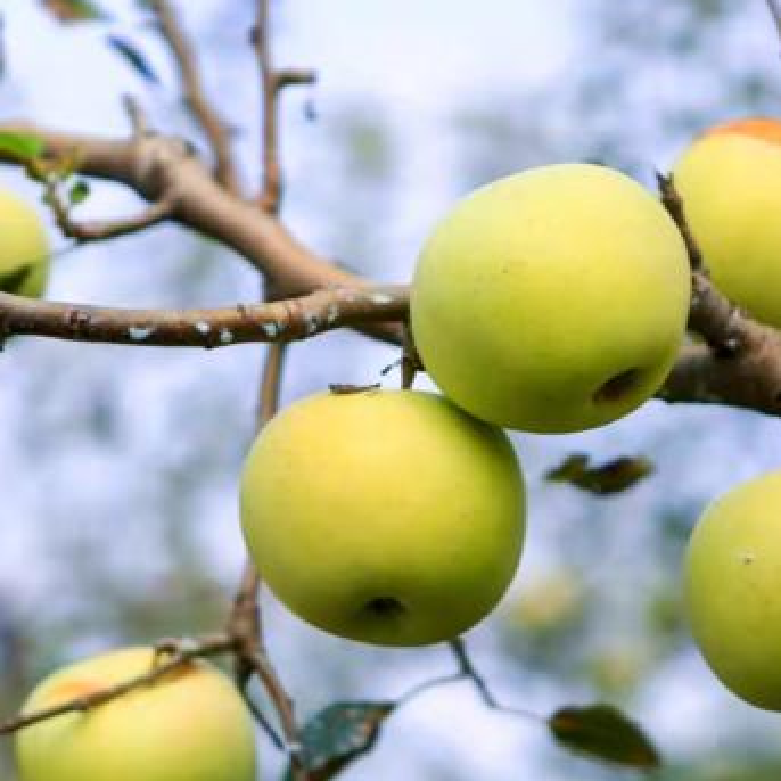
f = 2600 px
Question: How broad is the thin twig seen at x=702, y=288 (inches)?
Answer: It measures about 0.2 in.

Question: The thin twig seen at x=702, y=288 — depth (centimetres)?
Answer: The camera is 71.1 cm from the thin twig seen at x=702, y=288.

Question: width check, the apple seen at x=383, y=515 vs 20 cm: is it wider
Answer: Nope

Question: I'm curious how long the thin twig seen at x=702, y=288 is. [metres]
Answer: close to 0.053 m

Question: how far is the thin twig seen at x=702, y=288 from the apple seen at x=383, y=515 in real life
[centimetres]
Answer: About 11.0 cm, straight-line.

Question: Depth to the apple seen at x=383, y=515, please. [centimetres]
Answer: The depth is 67.5 cm.

